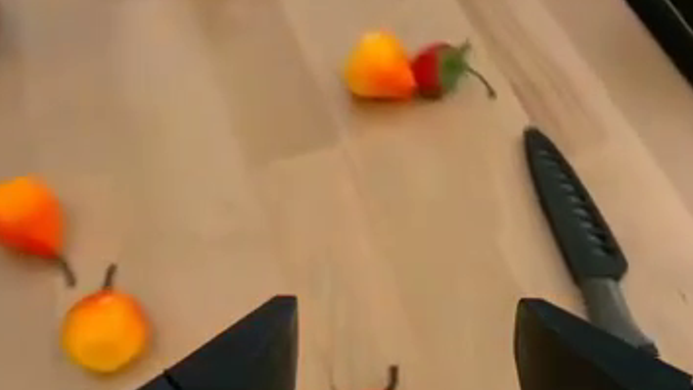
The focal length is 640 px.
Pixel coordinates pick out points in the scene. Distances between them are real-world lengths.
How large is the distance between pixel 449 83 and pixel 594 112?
75 millimetres

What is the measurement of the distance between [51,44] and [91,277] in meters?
0.14

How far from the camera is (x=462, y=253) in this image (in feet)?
0.92

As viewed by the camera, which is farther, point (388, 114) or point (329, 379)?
point (388, 114)

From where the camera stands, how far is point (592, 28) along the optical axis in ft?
1.16

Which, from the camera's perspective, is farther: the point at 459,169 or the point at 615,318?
the point at 459,169

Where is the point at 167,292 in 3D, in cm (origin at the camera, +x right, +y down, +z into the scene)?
(-7.6, 4.2, 26.7)

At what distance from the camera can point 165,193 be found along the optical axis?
292mm

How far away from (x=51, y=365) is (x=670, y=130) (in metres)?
0.31

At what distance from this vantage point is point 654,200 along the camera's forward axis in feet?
0.97

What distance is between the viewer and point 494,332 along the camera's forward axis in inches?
10.28

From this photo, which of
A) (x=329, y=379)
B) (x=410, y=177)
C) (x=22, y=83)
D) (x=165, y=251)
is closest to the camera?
(x=329, y=379)

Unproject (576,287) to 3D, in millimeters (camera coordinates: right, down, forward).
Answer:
(99, 40, 272)

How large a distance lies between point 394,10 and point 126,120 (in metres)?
0.16

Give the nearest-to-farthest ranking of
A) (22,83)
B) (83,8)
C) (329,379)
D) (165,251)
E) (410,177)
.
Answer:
(329,379) → (165,251) → (410,177) → (22,83) → (83,8)

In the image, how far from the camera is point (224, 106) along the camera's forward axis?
0.32m

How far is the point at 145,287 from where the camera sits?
0.881ft

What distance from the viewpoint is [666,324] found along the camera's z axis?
0.26 m

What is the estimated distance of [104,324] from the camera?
0.23m

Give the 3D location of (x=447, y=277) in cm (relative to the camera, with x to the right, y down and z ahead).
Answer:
(4.4, 3.6, 27.3)

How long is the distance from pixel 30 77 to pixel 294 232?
0.17m

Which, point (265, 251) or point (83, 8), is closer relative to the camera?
point (265, 251)

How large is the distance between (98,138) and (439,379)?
19.5 cm
